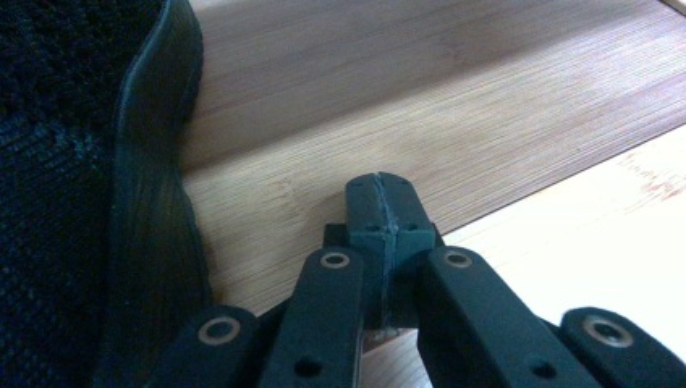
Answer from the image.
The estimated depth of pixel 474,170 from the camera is 4.9 in.
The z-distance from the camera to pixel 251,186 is 4.9 in.
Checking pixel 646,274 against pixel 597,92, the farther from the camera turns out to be pixel 597,92.
